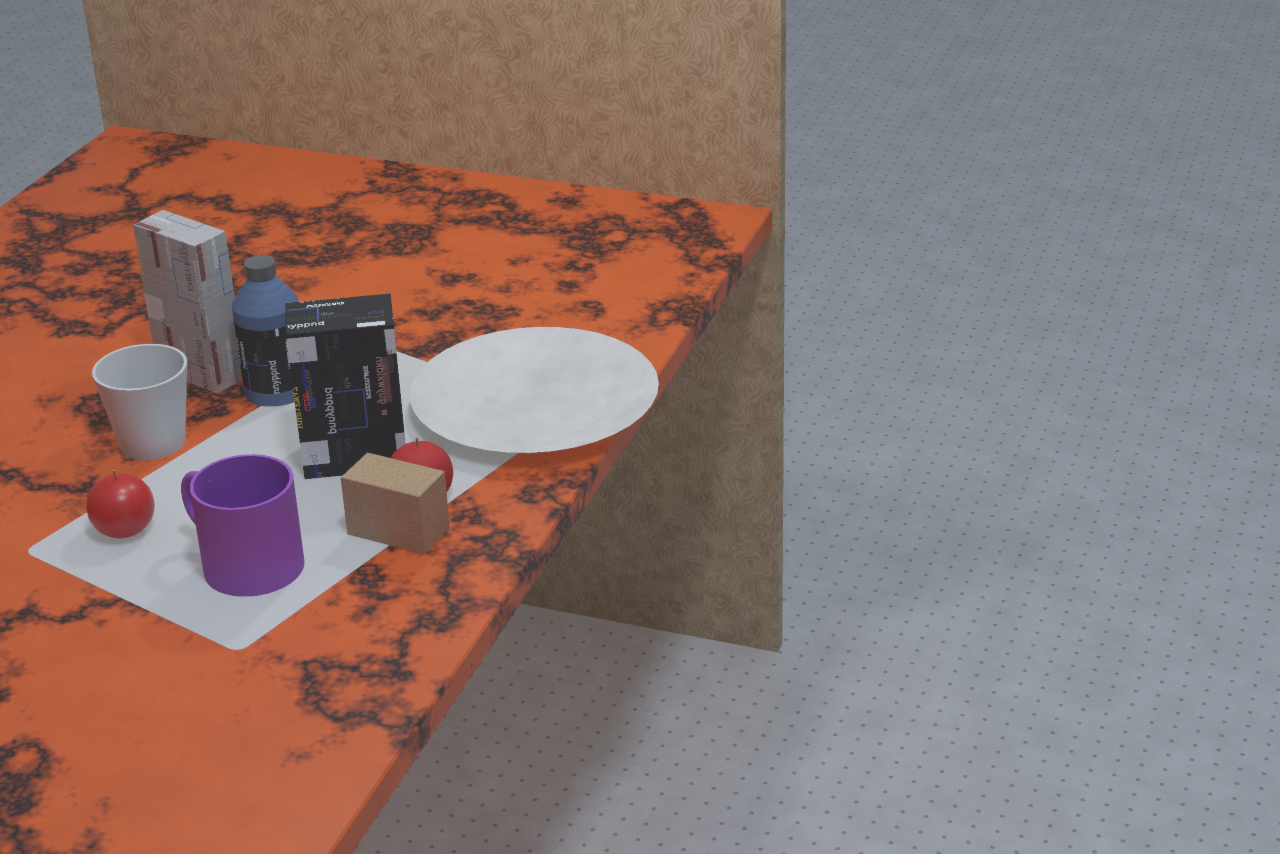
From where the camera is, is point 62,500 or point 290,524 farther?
point 62,500

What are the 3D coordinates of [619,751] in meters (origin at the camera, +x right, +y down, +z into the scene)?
(-0.026, 0.405, 2.718)

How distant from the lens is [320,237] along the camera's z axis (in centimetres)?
251.7

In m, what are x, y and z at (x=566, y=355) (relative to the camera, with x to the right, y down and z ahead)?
(-0.076, -0.074, 2.242)

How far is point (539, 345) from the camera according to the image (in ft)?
7.393

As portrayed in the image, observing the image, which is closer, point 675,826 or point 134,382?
point 134,382

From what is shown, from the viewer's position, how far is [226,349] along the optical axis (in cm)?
220.7

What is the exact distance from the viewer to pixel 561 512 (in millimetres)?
2011

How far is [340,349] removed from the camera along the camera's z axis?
2.005 m

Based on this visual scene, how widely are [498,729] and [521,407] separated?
72.1 cm

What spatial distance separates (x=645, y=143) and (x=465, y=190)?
22.8 cm

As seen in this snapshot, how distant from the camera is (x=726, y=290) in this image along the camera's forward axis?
7.929 feet

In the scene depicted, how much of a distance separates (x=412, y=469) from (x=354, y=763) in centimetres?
33.7

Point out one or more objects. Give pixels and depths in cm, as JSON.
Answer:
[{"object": "plate", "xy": [534, 389], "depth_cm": 219.6}]

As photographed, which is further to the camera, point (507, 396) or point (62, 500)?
point (507, 396)

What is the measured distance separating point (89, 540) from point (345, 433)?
0.254 meters

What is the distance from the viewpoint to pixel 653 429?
9.076 ft

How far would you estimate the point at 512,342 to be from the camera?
225.5cm
